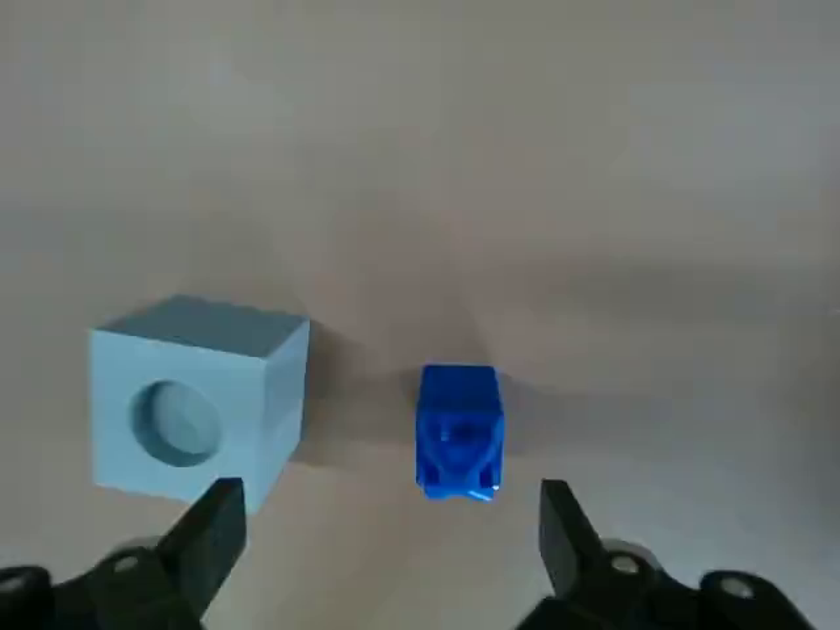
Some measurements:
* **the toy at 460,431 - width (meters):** 0.045
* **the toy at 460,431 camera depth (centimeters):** 25.6
